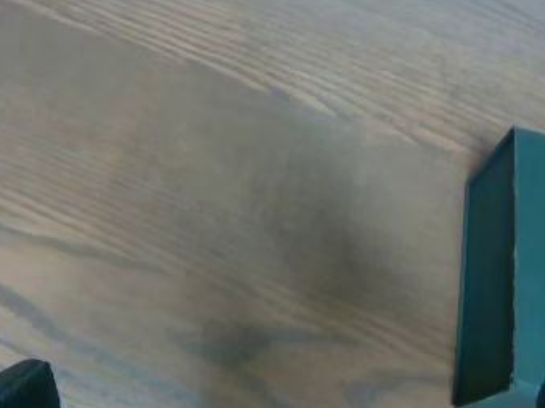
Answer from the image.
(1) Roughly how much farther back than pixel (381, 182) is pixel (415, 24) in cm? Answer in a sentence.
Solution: Pixel (415, 24) is 9.1 cm farther back.
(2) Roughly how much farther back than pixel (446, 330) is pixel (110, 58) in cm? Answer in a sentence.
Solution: Pixel (110, 58) is 8.2 cm farther back.
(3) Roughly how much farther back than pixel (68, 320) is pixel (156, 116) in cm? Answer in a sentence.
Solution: Pixel (156, 116) is 8.2 cm farther back.
